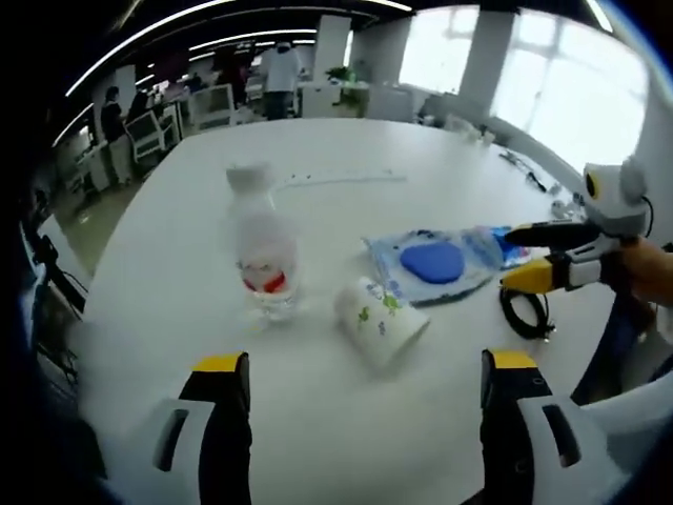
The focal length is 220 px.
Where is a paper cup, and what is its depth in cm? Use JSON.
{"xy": [382, 323], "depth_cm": 19.1}
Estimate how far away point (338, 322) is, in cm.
24.8
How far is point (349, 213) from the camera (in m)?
0.39
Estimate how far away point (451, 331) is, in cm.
25.6
